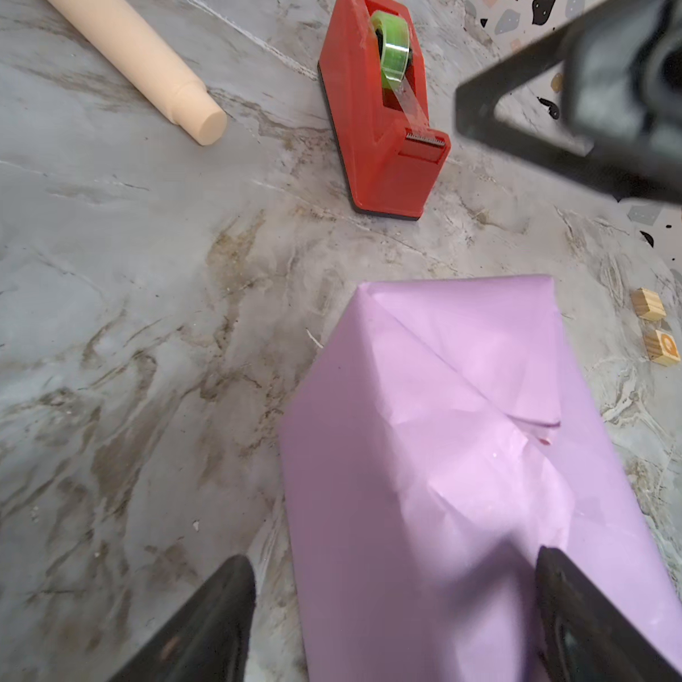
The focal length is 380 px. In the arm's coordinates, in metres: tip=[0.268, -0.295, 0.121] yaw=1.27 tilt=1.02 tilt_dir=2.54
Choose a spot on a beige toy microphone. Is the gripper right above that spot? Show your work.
Beige toy microphone: at (140, 64)
Going straight down, the gripper lands at: (392, 581)
Offset right in the image ≈ -0.125 m
Offset up in the image ≈ 0.255 m
Image right, in the arm's axes = (cos(yaw), sin(yaw)) = (cos(1.27), sin(1.27)) = (0.296, 0.955)
Image up, in the arm's axes = (-sin(yaw), cos(yaw)) = (-0.955, 0.296)
Move = offset right × image right + offset up × image up = -0.125 × (0.296, 0.955) + 0.255 × (-0.955, 0.296) = (-0.281, -0.044) m
New position = tip + move = (0.268, -0.295) + (-0.281, -0.044) = (-0.013, -0.339) m
Length of the move = √((-0.281)² + (-0.044)²) = 0.284 m
Lined up (within 0.02 m)? 0.284 ≥ 0.02, so no
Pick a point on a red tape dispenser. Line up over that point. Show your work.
Red tape dispenser: at (383, 118)
Going straight down, the gripper lands at: (392, 581)
Offset right in the image ≈ 0.021 m (measured in the arm's xy plane; from this camera angle, the point appears left of the landing spot)
Offset up in the image ≈ 0.267 m
Image right, in the arm's axes = (cos(yaw), sin(yaw)) = (cos(1.27), sin(1.27)) = (0.296, 0.955)
Image up, in the arm's axes = (-sin(yaw), cos(yaw)) = (-0.955, 0.296)
Move = offset right × image right + offset up × image up = 0.021 × (0.296, 0.955) + 0.267 × (-0.955, 0.296) = (-0.249, 0.099) m
New position = tip + move = (0.268, -0.295) + (-0.249, 0.099) = (0.019, -0.196) m
Length of the move = √((-0.249)² + 0.099²) = 0.268 m
Lined up before the move (within 0.02 m)? 0.268 ≥ 0.02, so no
